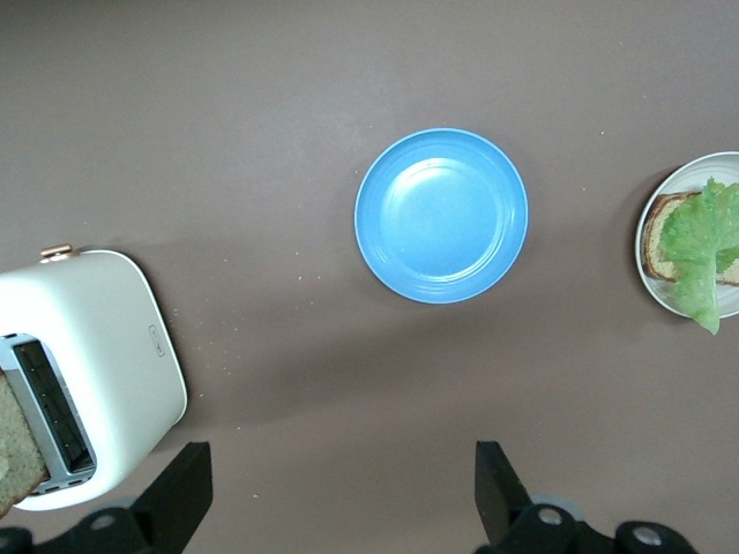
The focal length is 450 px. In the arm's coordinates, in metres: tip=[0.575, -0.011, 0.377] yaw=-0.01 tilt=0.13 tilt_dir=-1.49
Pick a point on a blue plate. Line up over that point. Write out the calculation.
Blue plate: pixel (442, 207)
Going straight down, the gripper lands at: (360, 265)
Error right in the picture ≈ 0.098 m
Error up in the picture ≈ 0.067 m
Picture right, in the arm's axes = (cos(yaw), sin(yaw)) = (cos(-0.01), sin(-0.01)) = (1.000, -0.010)
Picture up, in the arm's axes = (-sin(yaw), cos(yaw)) = (0.010, 1.000)
Move = error right × picture right + error up × picture up = 0.098 × (1.000, -0.010) + 0.067 × (0.010, 1.000) = (0.099, 0.066) m
Goal = tip + move = (0.575, -0.011) + (0.099, 0.066) = (0.674, 0.055) m
Distance to move = √(0.099² + 0.066²) = 0.119 m
Lined up before the move (within 0.02 m)? 0.119 ≥ 0.02, so no
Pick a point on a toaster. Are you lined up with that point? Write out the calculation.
Toaster: pixel (90, 366)
Going straight down, the gripper lands at: (360, 265)
Error right in the picture ≈ -0.239 m
Error up in the picture ≈ -0.056 m
Picture right, in the arm's axes = (cos(yaw), sin(yaw)) = (cos(-0.01), sin(-0.01)) = (1.000, -0.010)
Picture up, in the arm's axes = (-sin(yaw), cos(yaw)) = (0.010, 1.000)
Move = error right × picture right + error up × picture up = -0.239 × (1.000, -0.010) + (-0.056) × (0.010, 1.000) = (-0.240, -0.054) m
Goal = tip + move = (0.575, -0.011) + (-0.240, -0.054) = (0.335, -0.065) m
Distance to move = √((-0.240)² + (-0.054)²) = 0.246 m
Lined up (within 0.02 m)? 0.246 ≥ 0.02, so no
